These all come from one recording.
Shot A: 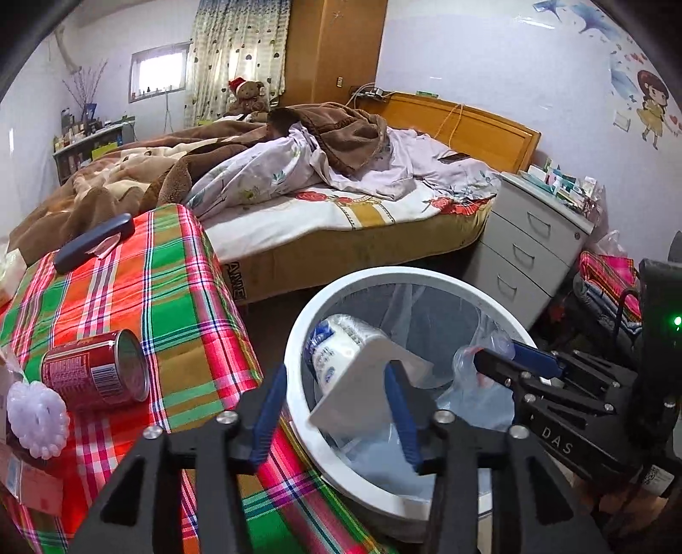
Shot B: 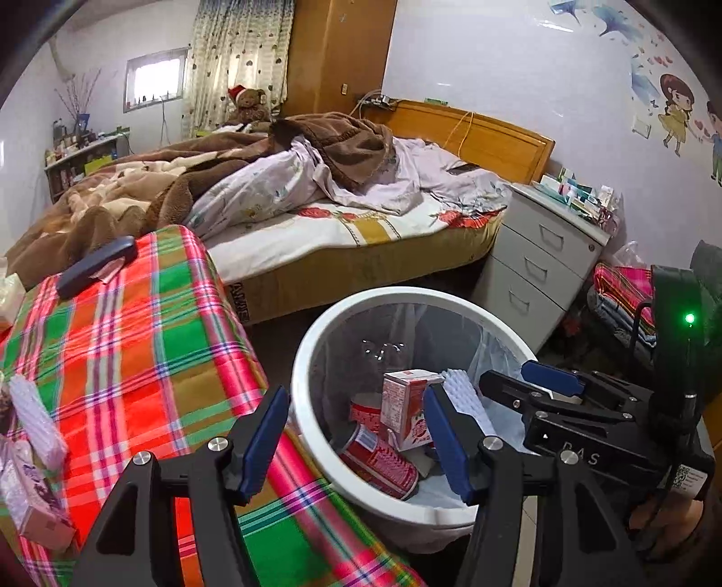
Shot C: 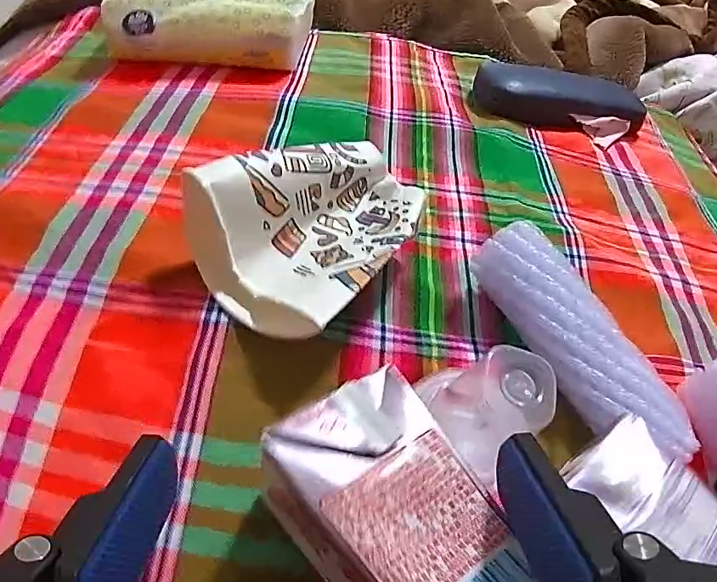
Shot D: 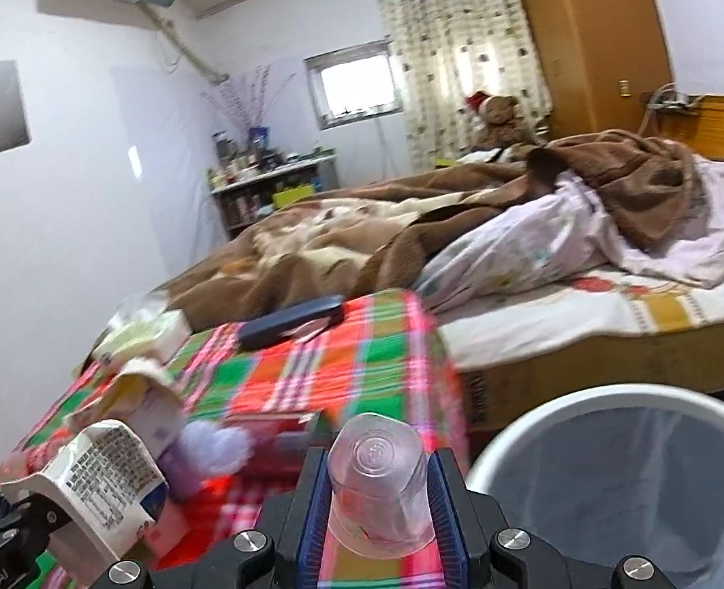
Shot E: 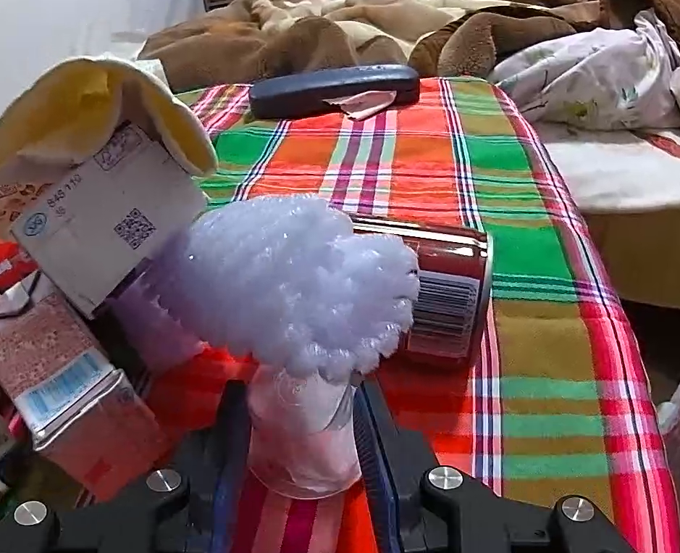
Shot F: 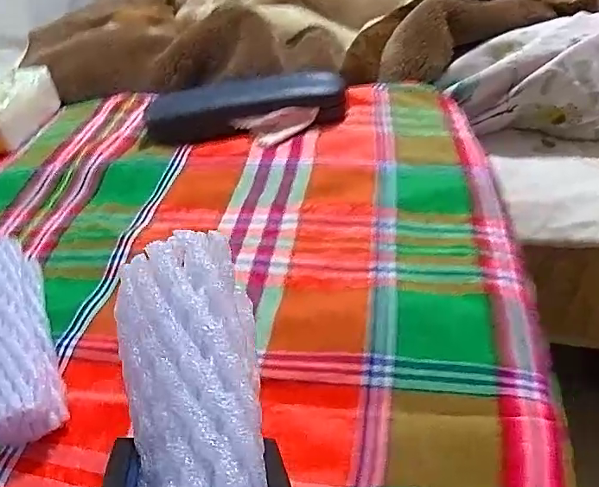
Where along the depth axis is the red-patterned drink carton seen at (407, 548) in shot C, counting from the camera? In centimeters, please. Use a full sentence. From the lens, the red-patterned drink carton seen at (407, 548) in shot C is about 9.8 cm away.
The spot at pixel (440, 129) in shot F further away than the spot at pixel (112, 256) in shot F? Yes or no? yes
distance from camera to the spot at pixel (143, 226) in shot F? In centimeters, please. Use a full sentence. The depth at the spot at pixel (143, 226) in shot F is 29.2 cm.
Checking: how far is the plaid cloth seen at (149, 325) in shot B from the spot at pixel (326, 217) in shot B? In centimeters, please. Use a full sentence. From the plaid cloth seen at (149, 325) in shot B to the spot at pixel (326, 217) in shot B it is 56.2 cm.
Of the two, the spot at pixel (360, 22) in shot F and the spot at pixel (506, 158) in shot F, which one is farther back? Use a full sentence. Of the spot at pixel (360, 22) in shot F and the spot at pixel (506, 158) in shot F, the one with the larger depth is the spot at pixel (360, 22) in shot F.
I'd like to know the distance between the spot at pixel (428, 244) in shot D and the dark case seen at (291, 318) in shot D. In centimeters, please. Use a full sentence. Measured in 3D, the distance from the spot at pixel (428, 244) in shot D to the dark case seen at (291, 318) in shot D is 32.0 cm.
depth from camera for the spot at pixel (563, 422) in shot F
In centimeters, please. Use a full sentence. The camera sees the spot at pixel (563, 422) in shot F at a depth of 18.7 cm.
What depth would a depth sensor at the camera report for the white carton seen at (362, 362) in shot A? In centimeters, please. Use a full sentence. The image puts the white carton seen at (362, 362) in shot A at a depth of 14.8 cm.
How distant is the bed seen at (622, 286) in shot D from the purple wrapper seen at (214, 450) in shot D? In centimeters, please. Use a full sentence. The direct distance between the purple wrapper seen at (214, 450) in shot D and the bed seen at (622, 286) in shot D works out to 75.7 cm.
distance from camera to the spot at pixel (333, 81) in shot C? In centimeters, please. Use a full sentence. Looking through the camera, the spot at pixel (333, 81) in shot C is about 32.3 cm away.
